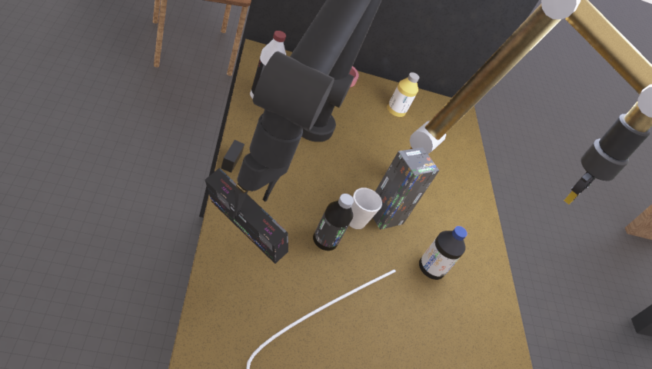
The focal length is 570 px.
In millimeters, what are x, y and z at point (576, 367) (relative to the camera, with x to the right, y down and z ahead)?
(1100, 803, 2506)

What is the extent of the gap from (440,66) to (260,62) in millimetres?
637

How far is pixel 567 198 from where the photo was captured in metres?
1.24

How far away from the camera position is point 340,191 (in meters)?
1.42

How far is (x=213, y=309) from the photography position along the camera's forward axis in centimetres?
110.9

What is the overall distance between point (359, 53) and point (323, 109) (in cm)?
41.2

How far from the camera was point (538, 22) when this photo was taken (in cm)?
108.6

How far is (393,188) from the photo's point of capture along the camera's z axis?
1.31 meters

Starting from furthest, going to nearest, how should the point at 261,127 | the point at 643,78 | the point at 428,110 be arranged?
the point at 428,110 > the point at 643,78 > the point at 261,127

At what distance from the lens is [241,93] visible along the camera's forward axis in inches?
61.02

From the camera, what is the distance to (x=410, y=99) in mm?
1655

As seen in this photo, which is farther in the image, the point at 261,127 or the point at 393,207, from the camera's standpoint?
the point at 393,207

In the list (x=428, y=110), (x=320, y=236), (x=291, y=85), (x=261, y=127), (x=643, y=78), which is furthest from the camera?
(x=428, y=110)

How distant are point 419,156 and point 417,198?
0.11m

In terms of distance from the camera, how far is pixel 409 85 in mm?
1628

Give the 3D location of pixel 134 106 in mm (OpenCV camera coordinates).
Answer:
(-908, -371, 2710)

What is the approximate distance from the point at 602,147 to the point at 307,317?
2.226 ft

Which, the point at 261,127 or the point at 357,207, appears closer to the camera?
the point at 261,127

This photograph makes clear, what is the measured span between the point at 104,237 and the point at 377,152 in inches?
48.15

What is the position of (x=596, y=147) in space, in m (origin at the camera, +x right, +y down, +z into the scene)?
(0.539, -0.074, 1.138)

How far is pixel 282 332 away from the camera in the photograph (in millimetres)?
1117

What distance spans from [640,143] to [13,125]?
7.704 ft
